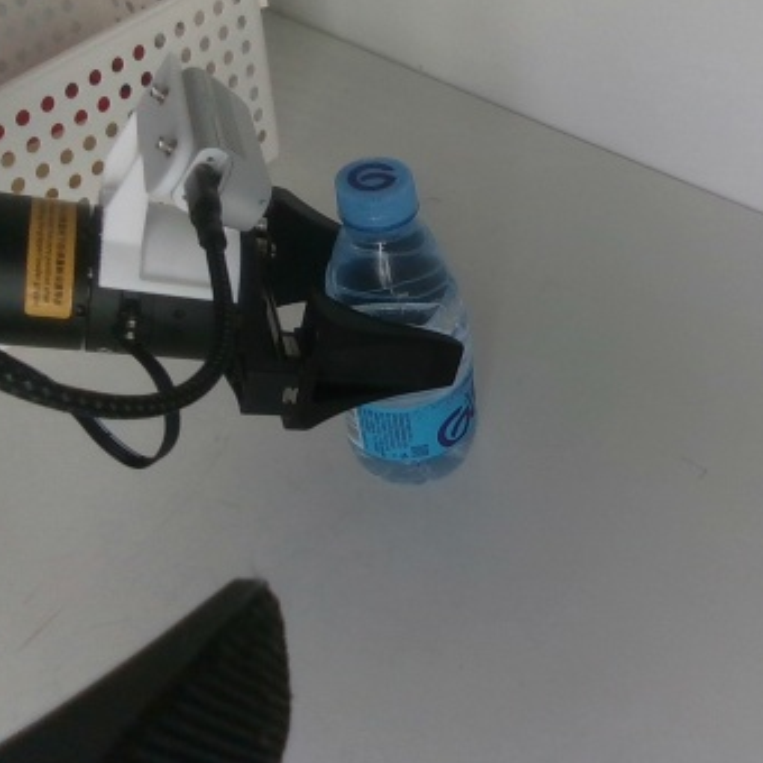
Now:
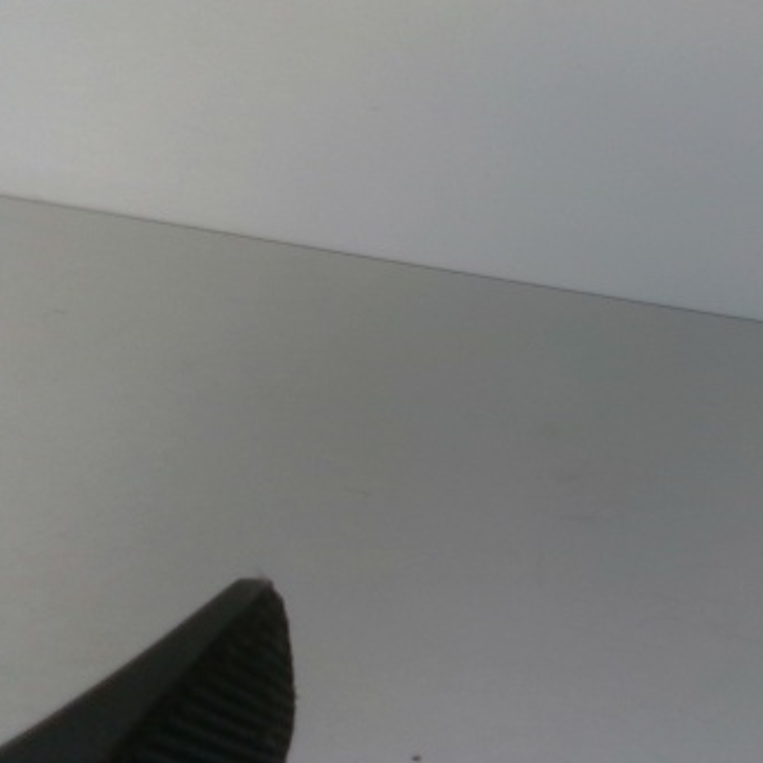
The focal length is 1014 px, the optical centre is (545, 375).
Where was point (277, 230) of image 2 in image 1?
[649, 148]
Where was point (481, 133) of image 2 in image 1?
out of view
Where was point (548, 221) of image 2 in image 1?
out of view
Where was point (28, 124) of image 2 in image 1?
out of view
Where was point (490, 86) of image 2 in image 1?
out of view
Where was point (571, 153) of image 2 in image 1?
out of view
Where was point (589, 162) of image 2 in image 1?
out of view
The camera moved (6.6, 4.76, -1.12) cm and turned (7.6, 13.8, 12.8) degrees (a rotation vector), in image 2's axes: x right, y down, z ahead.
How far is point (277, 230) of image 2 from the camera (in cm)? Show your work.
In image 1: (649, 148)
Lens distortion: small
Corrected for the turn = (649, 148) rotated by (-7.6, -13.8, -12.8) degrees = (368, 294)
Shift in x = 368 - 277 = 91 px
Pixels from centre = 368 - 545 = -177 px
Depth = (focal length * move right - pixels from centre * move ahead) / shift = (1014 * 6.6 - (-177) * (-1.12)) / 91 = (6692.4 - 198.24) / 91 = 6494.16 / 91 = 71.4 cm
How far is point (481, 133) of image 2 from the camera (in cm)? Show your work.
In image 1: out of view, so can't triangulate
Estimated depth: about 63.4 cm
